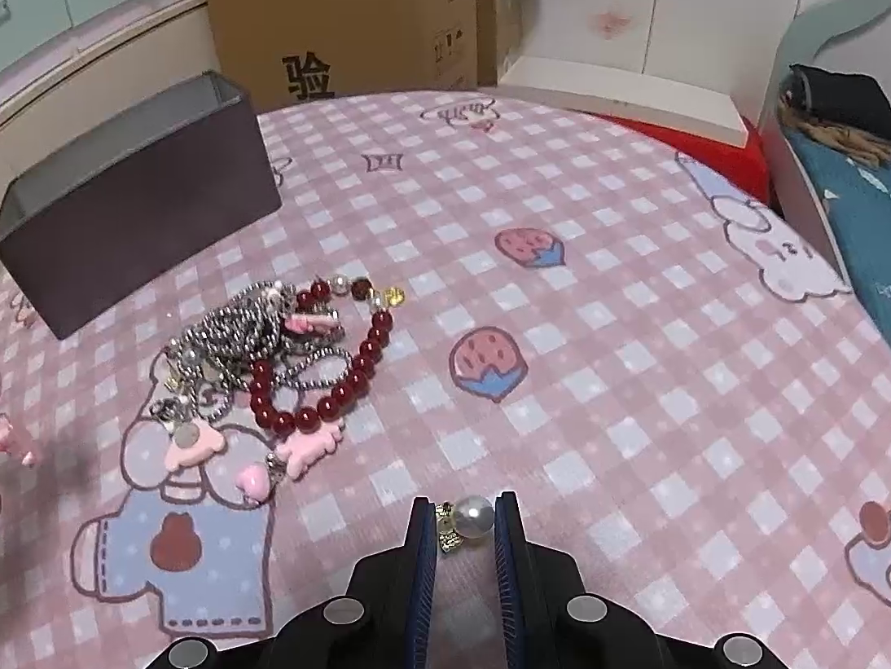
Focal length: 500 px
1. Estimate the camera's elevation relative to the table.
The camera is at 139 mm.
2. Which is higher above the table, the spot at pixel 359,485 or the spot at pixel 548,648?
The spot at pixel 548,648 is higher.
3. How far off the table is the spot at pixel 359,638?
It's 57 mm up.
